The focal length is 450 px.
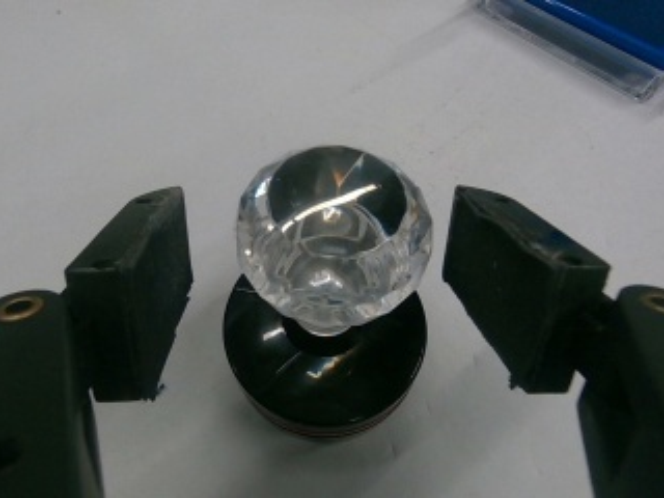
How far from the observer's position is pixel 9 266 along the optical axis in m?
0.149

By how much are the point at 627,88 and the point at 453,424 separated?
0.156 m

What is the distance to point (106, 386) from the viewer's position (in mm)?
75

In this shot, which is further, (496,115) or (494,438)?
(496,115)

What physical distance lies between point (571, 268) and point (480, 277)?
0.023 metres

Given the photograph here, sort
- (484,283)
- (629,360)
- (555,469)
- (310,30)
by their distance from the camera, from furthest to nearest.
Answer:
1. (310,30)
2. (555,469)
3. (484,283)
4. (629,360)

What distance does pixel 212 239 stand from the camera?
0.156 meters

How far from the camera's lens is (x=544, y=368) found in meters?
0.079

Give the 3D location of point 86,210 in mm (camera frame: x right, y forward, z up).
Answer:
(-92, 161, 14)

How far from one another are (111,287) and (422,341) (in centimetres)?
7.2

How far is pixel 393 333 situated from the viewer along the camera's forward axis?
113 mm

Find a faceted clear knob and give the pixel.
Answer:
(328,220)

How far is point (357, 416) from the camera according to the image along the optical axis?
107mm

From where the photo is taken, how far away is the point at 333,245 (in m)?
0.072

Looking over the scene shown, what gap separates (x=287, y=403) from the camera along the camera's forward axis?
106 mm

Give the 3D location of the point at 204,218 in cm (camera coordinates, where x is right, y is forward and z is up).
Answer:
(-4.6, 16.0, 1.1)

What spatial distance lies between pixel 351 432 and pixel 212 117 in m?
0.135

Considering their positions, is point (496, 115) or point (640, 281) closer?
point (640, 281)
